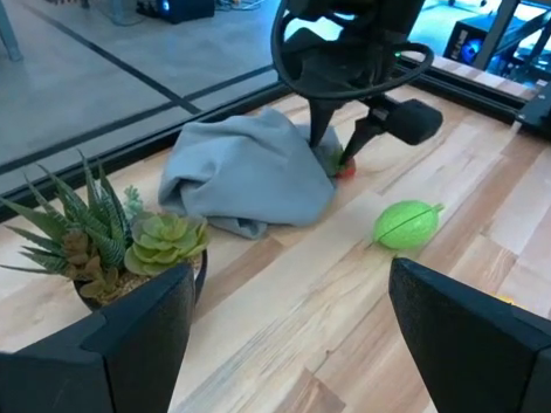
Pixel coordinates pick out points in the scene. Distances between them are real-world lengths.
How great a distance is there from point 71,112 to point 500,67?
2.588 m

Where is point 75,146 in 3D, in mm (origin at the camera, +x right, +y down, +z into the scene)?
(-1033, -308, 1898)

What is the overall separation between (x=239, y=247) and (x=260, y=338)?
0.103 m

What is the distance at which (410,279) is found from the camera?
0.094 metres

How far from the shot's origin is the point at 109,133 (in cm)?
200.3

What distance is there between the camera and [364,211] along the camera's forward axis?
0.450m

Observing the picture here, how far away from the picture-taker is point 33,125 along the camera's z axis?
6.581ft

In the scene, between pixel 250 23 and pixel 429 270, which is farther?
pixel 250 23

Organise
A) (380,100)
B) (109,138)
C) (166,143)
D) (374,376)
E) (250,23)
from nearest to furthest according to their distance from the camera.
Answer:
(374,376), (380,100), (166,143), (109,138), (250,23)

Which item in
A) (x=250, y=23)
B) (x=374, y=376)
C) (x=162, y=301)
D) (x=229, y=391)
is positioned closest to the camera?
(x=162, y=301)

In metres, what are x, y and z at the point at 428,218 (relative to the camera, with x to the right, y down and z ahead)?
(0.152, 0.012, 0.386)

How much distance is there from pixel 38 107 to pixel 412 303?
8.455ft

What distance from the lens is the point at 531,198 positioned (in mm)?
503

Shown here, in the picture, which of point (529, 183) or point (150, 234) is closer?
point (150, 234)

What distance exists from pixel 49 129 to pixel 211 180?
202.4cm

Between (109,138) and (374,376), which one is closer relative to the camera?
(374,376)

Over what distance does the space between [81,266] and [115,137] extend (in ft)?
6.340

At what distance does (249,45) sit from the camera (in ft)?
10.154

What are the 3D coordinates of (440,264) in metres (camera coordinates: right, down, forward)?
(0.171, 0.061, 0.402)

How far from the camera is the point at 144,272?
27.3 centimetres

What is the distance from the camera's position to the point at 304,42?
0.380 m

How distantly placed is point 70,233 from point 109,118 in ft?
6.921

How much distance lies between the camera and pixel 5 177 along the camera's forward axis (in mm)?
1683
